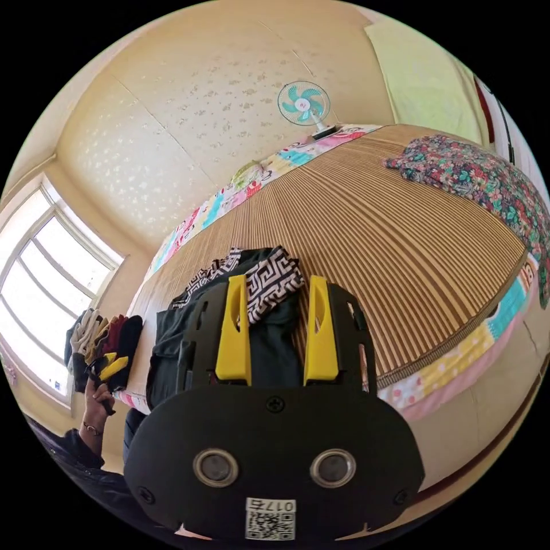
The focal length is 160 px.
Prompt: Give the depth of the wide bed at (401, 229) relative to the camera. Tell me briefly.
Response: Around 27cm.

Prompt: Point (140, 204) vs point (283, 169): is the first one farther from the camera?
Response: yes

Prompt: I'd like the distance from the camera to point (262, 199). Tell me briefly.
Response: About 76cm.

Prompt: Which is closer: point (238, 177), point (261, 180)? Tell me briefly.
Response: Point (261, 180) is closer.

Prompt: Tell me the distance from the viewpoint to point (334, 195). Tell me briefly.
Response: It's 46cm away.

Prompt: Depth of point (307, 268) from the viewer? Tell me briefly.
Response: Point (307, 268) sits about 35cm away.

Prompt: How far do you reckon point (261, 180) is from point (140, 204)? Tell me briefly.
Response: 181cm

